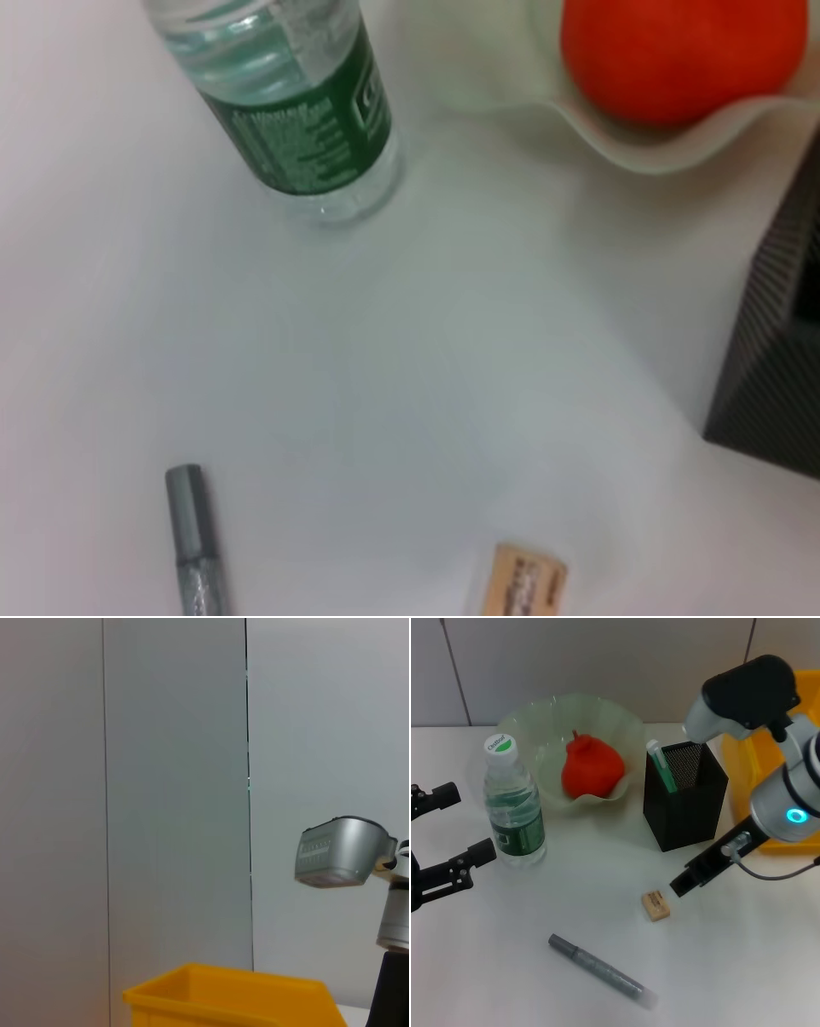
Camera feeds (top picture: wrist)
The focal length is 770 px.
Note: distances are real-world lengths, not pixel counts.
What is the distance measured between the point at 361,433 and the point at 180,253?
0.360ft

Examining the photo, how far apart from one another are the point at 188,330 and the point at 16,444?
7.6cm

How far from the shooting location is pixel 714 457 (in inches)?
10.03

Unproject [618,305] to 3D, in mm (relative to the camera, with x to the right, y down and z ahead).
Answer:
(72, -1, 280)

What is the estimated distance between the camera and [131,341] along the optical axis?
1.000ft

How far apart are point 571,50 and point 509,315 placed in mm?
100

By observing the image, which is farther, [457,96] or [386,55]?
[386,55]

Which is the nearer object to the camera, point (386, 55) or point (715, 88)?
point (715, 88)

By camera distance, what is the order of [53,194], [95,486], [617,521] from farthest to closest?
[53,194], [95,486], [617,521]

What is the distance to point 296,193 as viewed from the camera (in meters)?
0.284

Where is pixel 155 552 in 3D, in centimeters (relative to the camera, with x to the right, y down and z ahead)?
(-9.1, 8.4, 27.1)

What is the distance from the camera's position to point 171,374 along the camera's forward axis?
29.7 cm

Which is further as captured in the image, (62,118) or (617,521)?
(62,118)

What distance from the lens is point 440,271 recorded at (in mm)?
296

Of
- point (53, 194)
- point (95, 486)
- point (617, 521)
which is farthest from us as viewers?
point (53, 194)

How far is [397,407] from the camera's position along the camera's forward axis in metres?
0.278

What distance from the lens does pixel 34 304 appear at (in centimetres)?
31.9

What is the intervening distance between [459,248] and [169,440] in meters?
0.129

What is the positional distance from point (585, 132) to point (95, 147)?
219 millimetres

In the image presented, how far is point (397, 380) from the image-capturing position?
282 millimetres

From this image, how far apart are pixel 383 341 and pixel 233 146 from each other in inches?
4.53

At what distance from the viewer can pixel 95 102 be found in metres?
0.356

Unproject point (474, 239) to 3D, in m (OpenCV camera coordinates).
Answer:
(0.022, -0.027, 0.299)
